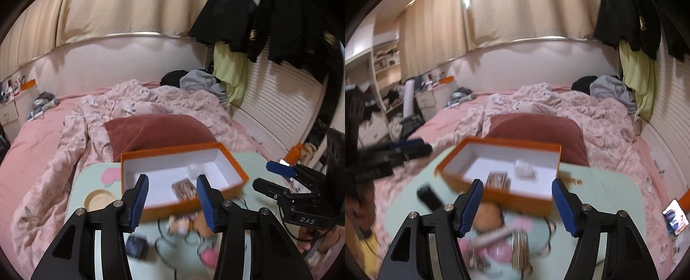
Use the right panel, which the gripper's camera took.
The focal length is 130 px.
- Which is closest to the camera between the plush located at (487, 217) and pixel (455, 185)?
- The plush located at (487, 217).
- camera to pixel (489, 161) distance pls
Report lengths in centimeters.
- 33.8 cm.
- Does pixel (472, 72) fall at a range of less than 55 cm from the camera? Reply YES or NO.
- NO.
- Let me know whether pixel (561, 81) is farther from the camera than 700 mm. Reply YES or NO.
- YES.
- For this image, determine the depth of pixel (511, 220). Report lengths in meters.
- 0.205 m.
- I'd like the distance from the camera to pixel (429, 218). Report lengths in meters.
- 0.063 m.
